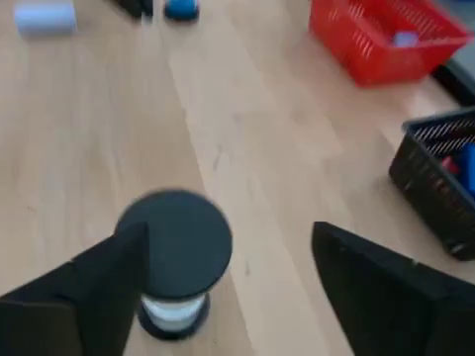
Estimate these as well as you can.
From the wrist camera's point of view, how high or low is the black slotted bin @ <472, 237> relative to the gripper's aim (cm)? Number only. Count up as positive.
-5.5

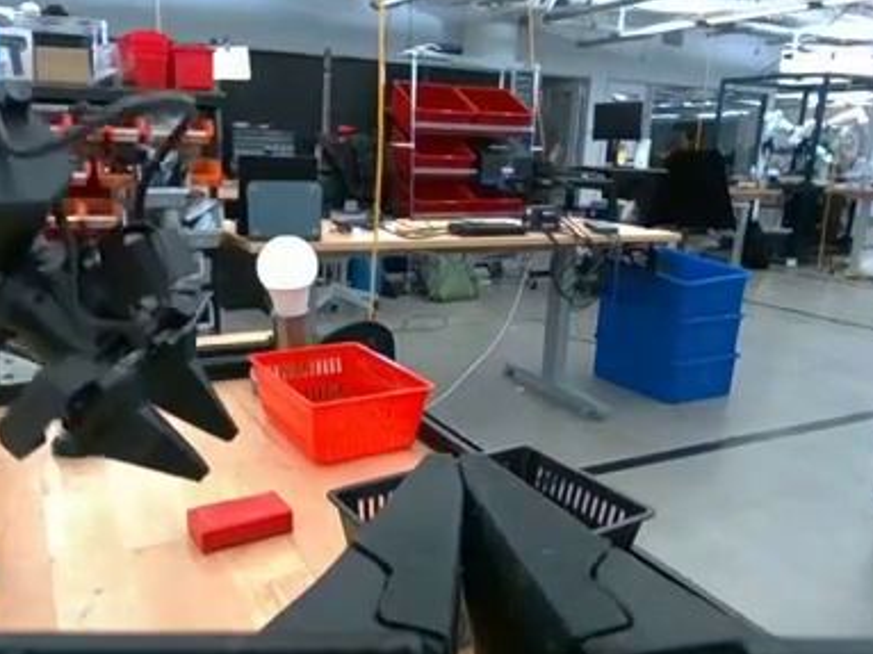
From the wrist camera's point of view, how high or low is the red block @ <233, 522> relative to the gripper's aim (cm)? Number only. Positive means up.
-20.6

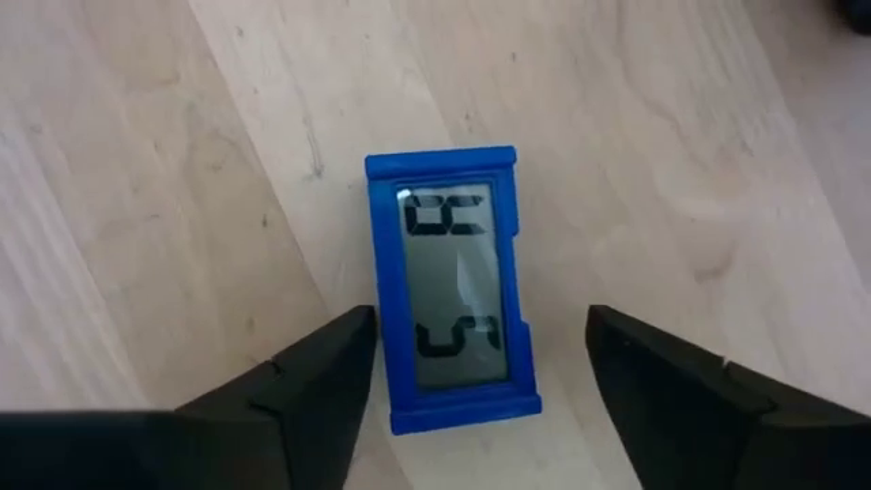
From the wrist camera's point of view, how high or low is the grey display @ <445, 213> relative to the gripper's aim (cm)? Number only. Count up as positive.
2.9

